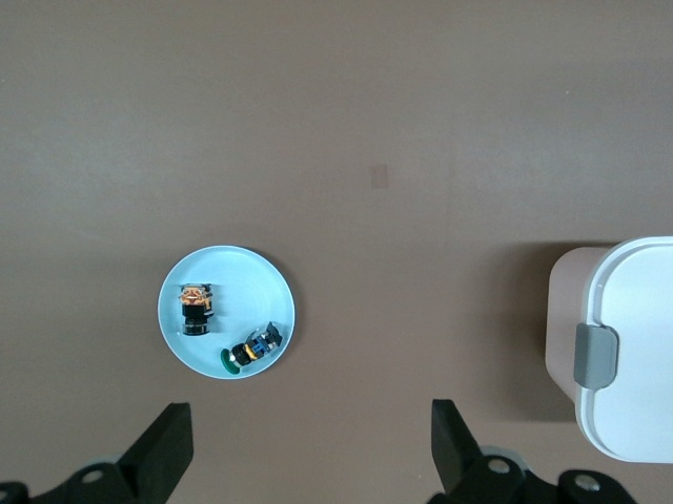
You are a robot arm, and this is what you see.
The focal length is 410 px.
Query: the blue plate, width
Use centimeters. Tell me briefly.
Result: About 18.8 cm across.
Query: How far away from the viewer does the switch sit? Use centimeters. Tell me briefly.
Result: Roughly 53.4 cm from the viewpoint.
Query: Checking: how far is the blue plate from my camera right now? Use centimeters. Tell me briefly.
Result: 55.8 cm, roughly.
